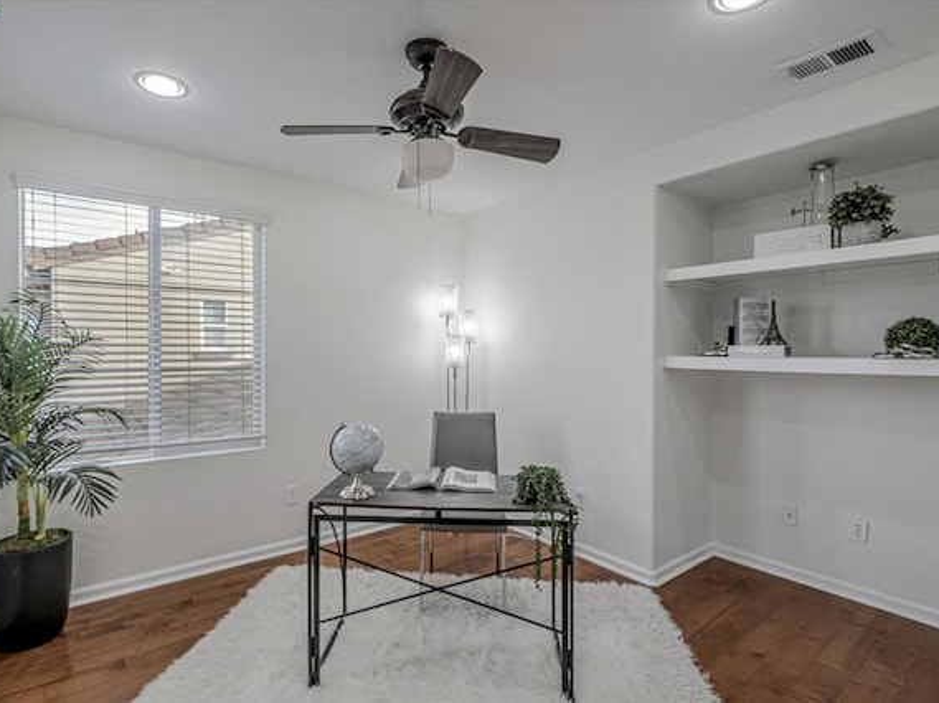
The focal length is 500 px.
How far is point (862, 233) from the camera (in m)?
2.377
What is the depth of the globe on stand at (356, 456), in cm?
215.0
